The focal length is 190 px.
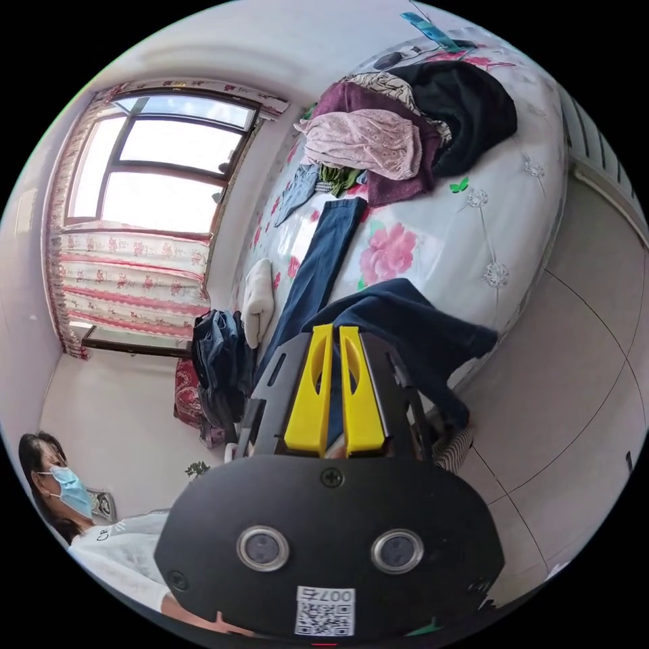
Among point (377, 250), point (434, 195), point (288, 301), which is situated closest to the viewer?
point (434, 195)

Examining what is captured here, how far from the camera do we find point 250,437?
0.062 metres

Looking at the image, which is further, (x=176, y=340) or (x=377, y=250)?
(x=176, y=340)

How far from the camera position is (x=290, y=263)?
0.759m

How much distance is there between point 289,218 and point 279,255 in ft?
0.668

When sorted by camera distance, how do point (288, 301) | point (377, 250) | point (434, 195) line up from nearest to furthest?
point (434, 195), point (377, 250), point (288, 301)

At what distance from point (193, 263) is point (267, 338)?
5.279 ft

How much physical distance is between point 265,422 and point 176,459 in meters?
2.435

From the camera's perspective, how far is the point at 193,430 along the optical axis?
1.764m

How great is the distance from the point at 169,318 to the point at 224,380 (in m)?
1.422

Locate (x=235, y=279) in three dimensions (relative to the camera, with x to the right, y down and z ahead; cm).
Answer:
(-102.6, -57.9, 196.9)

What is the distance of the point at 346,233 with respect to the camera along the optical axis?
1.413 ft

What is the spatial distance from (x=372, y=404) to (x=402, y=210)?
38.9cm

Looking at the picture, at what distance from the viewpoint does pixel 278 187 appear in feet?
4.077

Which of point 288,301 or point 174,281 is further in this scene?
point 174,281

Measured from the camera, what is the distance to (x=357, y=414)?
68mm

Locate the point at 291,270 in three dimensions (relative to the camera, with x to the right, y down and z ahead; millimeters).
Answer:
(-139, -242, 737)

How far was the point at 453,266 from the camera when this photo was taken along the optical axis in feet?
0.767

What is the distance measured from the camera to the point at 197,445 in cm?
164.3

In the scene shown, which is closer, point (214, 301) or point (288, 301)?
point (288, 301)

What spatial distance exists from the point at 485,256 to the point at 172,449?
8.727 ft

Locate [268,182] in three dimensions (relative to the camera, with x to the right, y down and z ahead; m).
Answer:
(-0.570, -1.454, 1.480)

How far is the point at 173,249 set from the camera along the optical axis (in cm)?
151.2
